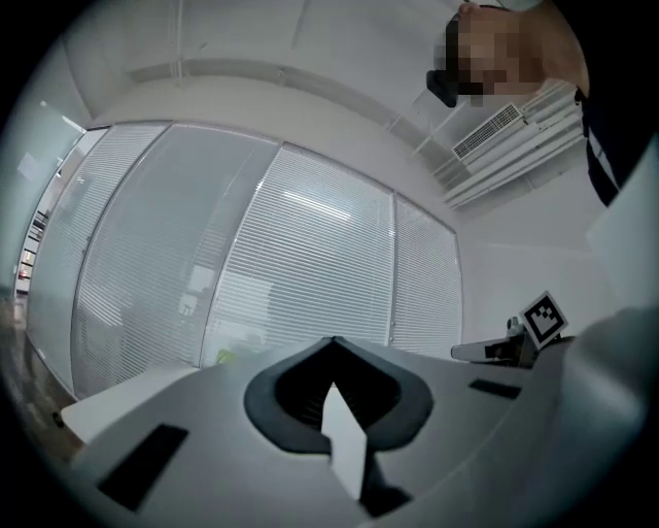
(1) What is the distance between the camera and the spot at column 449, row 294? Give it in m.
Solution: 1.314 meters, roughly.
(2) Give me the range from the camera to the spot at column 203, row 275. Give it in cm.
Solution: 60.9 centimeters.
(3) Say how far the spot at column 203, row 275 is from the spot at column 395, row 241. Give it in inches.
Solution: approx 49.3 inches
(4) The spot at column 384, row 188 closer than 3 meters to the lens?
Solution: Yes.
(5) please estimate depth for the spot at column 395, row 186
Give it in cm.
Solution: Roughly 130.2 centimeters.
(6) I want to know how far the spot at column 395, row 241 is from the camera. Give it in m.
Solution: 1.150 meters, roughly.
